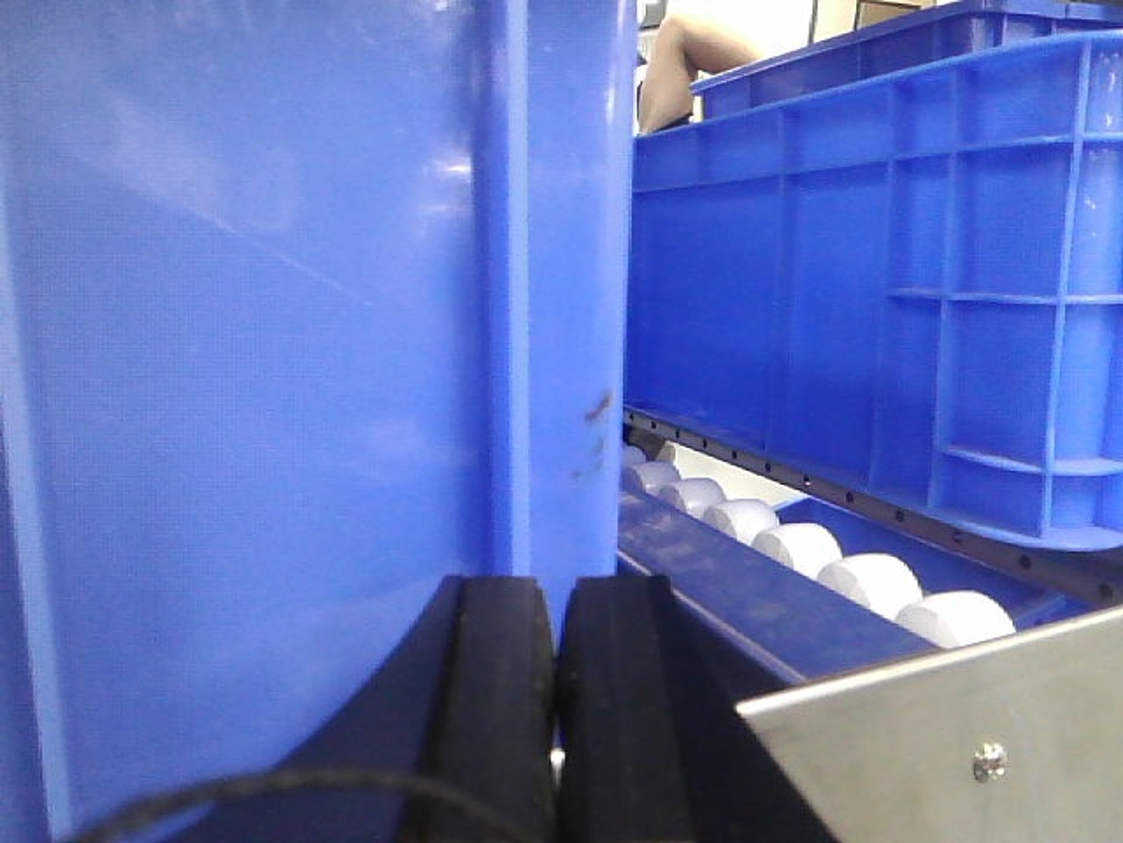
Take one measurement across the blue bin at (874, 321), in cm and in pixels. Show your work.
True size ≈ 16.0 cm
Edge pixels: (874, 79), (874, 494)
Size in pixels = 494 − 79 = 415 px
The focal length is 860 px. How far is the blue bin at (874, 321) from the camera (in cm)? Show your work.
Depth = focal length × true size / size in pixels = 860 × 16.0 / 415 = 33.2 cm
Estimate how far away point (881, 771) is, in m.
0.203
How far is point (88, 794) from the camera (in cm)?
18.5
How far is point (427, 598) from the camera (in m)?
0.209
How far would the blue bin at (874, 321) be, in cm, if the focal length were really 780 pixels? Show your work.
Depth = focal length × true size / size in pixels = 780 × 16.0 / 415 = 30.1 cm
